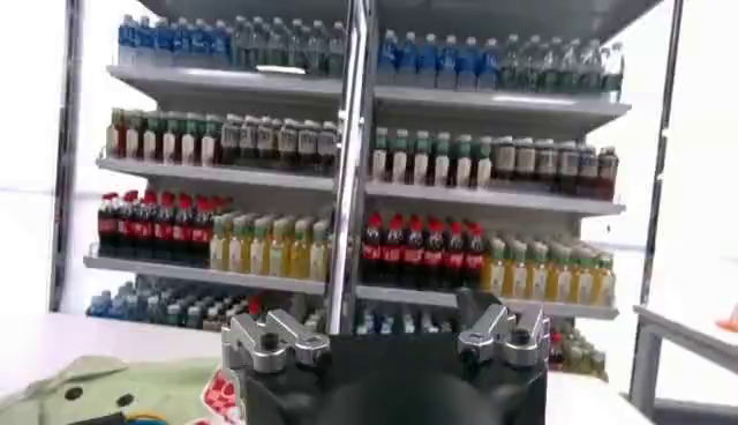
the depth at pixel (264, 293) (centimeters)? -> 150.4 centimeters
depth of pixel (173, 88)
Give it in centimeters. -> 149.3 centimeters
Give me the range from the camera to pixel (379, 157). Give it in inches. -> 53.0 inches
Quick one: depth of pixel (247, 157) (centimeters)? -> 138.9 centimeters
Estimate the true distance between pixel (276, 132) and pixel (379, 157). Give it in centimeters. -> 38.8 centimeters
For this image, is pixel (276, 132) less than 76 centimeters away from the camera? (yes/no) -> no
